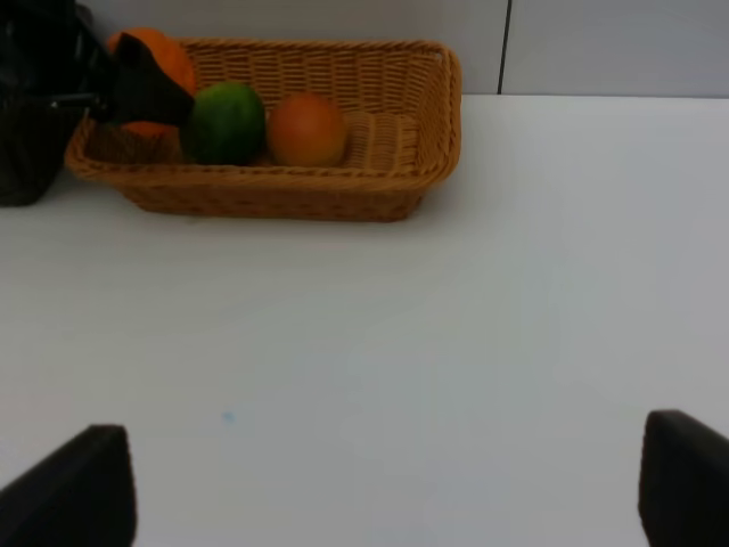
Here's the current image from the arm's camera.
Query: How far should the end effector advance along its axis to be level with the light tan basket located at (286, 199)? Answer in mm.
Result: approximately 406 mm
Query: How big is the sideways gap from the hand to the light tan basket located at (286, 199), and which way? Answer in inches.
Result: left: 2.0 in
